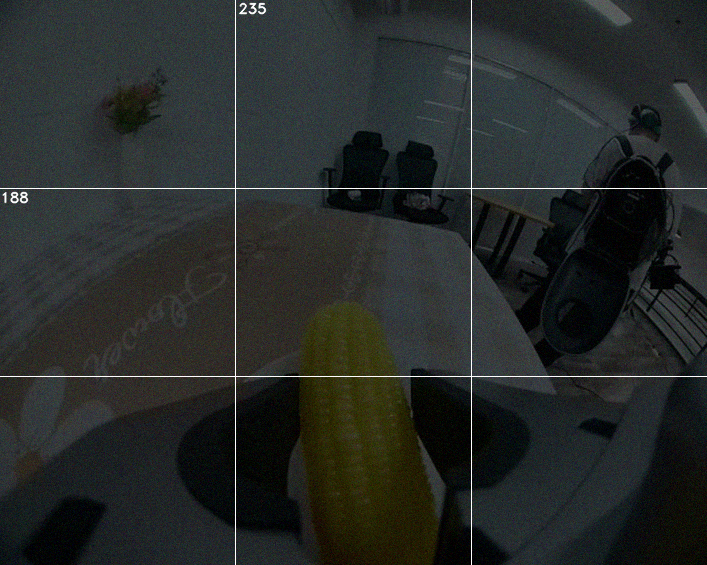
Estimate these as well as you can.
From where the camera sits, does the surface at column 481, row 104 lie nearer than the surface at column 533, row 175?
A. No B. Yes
B. Yes

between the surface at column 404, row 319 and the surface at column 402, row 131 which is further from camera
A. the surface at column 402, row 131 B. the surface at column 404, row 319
A. the surface at column 402, row 131

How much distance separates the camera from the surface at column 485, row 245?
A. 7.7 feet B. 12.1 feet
A. 7.7 feet

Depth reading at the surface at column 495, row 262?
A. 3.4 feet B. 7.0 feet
B. 7.0 feet

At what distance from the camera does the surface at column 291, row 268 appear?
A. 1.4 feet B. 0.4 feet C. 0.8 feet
C. 0.8 feet

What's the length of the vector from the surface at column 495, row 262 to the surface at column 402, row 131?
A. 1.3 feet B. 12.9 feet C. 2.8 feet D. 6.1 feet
D. 6.1 feet

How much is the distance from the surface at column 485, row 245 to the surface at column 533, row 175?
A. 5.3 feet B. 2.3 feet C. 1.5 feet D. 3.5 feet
D. 3.5 feet

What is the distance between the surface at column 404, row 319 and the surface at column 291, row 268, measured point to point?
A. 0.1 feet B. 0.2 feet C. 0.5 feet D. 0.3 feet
C. 0.5 feet

